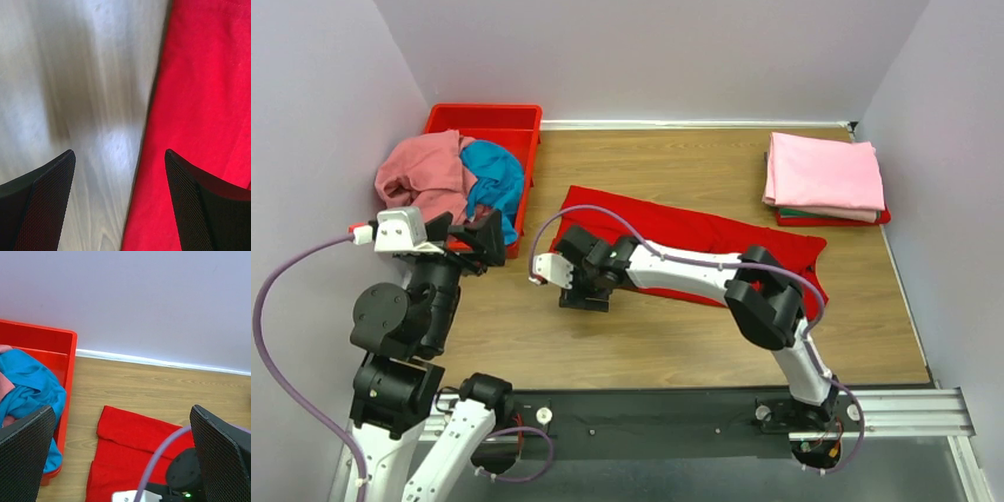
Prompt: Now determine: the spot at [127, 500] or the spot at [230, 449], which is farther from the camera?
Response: spot at [127, 500]

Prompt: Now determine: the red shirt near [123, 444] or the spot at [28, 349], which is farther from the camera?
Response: spot at [28, 349]

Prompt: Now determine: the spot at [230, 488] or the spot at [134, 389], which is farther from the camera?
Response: spot at [134, 389]

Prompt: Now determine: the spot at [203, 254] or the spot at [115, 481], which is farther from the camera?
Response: spot at [203, 254]

